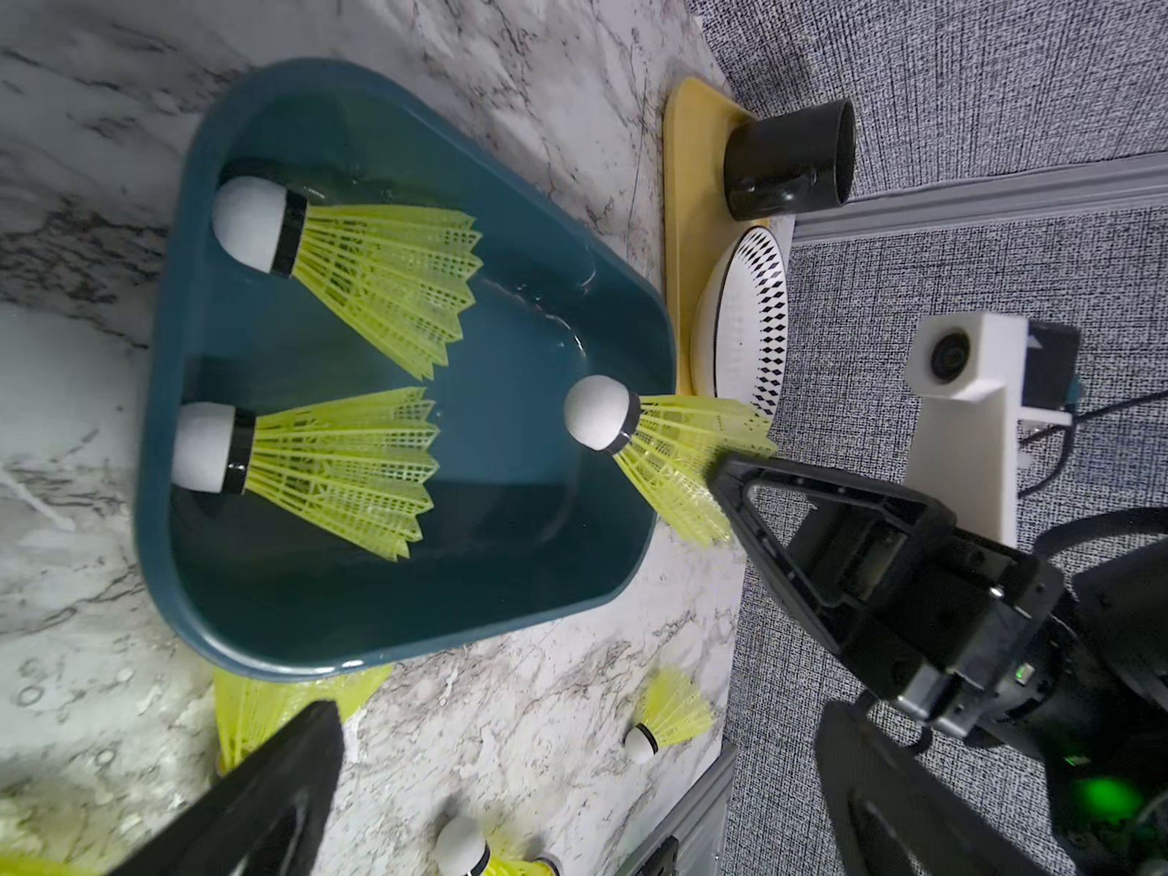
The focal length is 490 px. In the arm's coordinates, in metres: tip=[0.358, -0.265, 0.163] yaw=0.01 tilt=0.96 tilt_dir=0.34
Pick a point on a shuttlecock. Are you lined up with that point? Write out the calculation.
Shuttlecock: at (387, 263)
Where the gripper would land if lowered vertically: (254, 548)
Error right in the picture ≈ 0.036 m
Error up in the picture ≈ 0.093 m
Picture right, in the arm's axes = (cos(yaw), sin(yaw)) = (cos(0.01), sin(0.01)) = (1.000, 0.010)
Picture up, in the arm's axes = (-sin(yaw), cos(yaw)) = (-0.010, 1.000)
Move = error right × picture right + error up × picture up = 0.036 × (1.000, 0.010) + 0.093 × (-0.010, 1.000) = (0.035, 0.093) m
New position = tip + move = (0.358, -0.265) + (0.035, 0.093) = (0.393, -0.172) m
Distance to move = √(0.035² + 0.093²) = 0.099 m
Lined up (within 0.02 m)? 0.099 ≥ 0.02, so no
